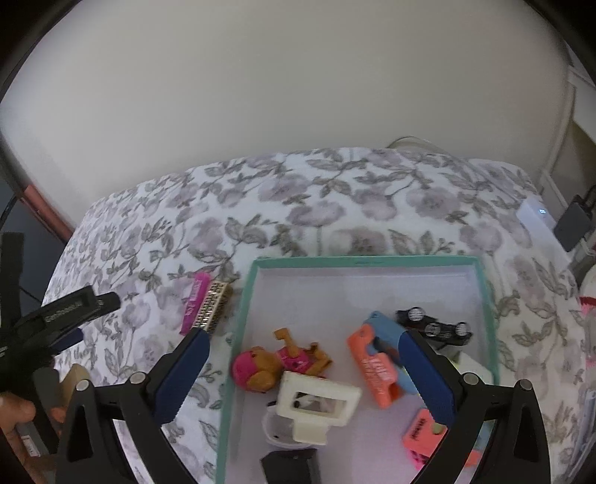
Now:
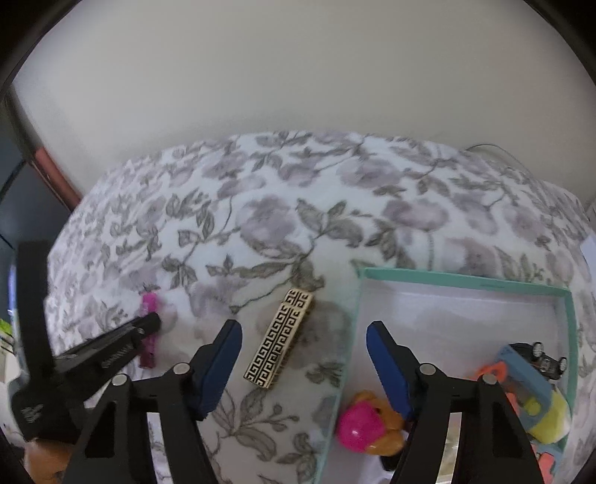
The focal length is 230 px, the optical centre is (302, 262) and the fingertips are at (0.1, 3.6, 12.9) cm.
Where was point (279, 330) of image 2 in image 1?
[206, 309]
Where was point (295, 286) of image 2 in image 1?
[220, 279]
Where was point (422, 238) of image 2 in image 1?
[312, 233]
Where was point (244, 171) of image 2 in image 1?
[194, 200]
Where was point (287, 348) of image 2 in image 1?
[211, 321]
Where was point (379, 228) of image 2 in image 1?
[277, 231]
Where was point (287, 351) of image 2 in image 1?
[211, 323]
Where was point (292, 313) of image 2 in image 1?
[214, 297]
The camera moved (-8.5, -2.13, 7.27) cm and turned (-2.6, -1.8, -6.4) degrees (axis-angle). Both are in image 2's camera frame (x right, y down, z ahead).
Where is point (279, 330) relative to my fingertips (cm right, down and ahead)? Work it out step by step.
Same point in image 1: (206, 309)
Lens distortion: too large to triangulate
Depth ≈ 16.4 cm
Right of the camera ≈ -1.7 cm
Down from the camera ≈ 5.1 cm
From the fingertips = (right, down, depth) - fingertips = (-1.7, 5.1, 16.4) - (0.1, 3.6, 12.9) = (-1.8, 1.5, 3.5) cm
If I closed now, would that point be between the fingertips? no
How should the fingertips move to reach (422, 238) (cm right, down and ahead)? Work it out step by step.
Same point in image 1: (312, 233)
Lens distortion: too large to triangulate
Depth ≈ 18.9 cm
Right of the camera ≈ 11.0 cm
Down from the camera ≈ -2.2 cm
From the fingertips = (right, down, depth) - fingertips = (11.0, -2.2, 18.9) - (0.1, 3.6, 12.9) = (10.9, -5.8, 6.0) cm
If I closed now, would that point be between the fingertips? no
